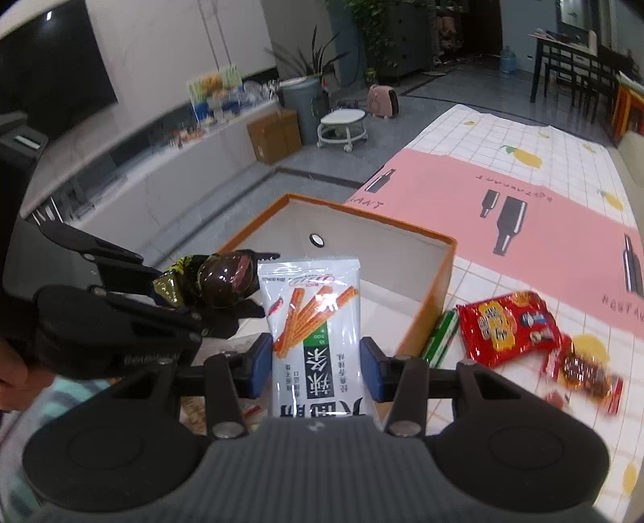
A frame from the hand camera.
- the point at x=78, y=153–the white packet at x=314, y=318 distance: 1.647 metres
- depth to the white packet at x=314, y=318: 0.150 metres
- the point at x=357, y=490 depth estimate: 0.039 metres
- depth reading for the point at x=78, y=153: 1.080 metres
- lens-to-point at x=363, y=101 distance: 2.244 metres
